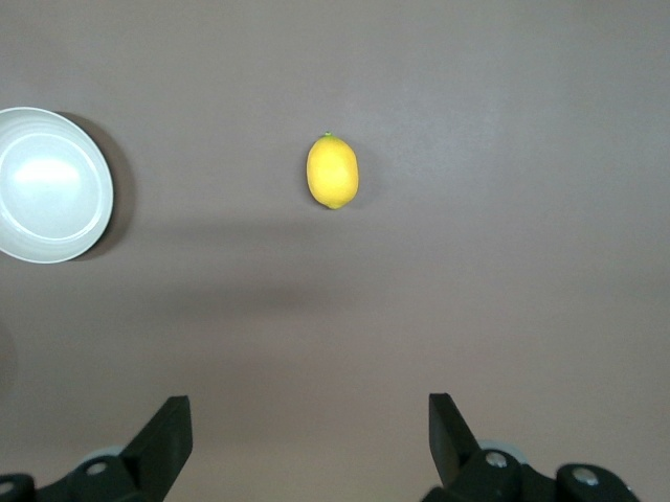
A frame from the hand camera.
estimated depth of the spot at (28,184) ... 0.542 metres
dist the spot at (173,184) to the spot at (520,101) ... 0.465 metres
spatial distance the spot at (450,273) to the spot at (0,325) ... 0.647 metres
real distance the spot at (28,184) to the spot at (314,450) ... 0.549 metres
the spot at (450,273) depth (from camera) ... 0.552 metres
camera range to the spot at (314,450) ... 0.603 metres
